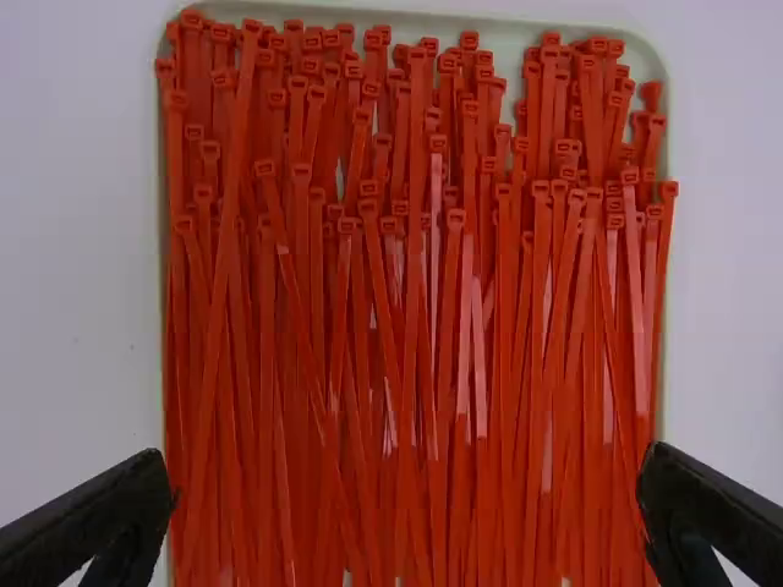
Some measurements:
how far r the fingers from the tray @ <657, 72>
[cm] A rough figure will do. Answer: 27 centimetres
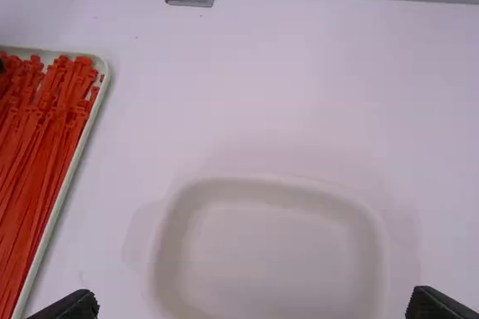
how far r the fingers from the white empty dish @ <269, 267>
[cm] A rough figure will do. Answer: 21 centimetres
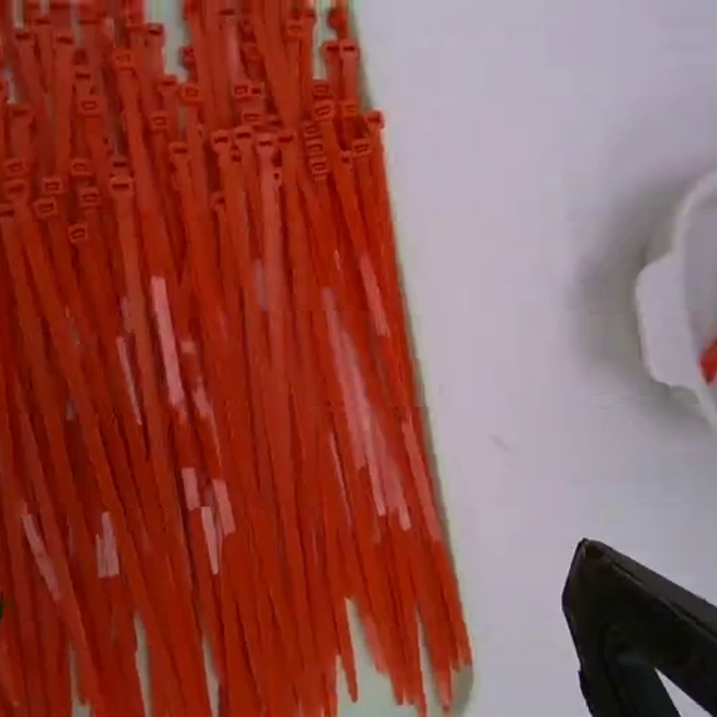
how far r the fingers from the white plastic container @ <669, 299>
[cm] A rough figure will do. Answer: 26 centimetres
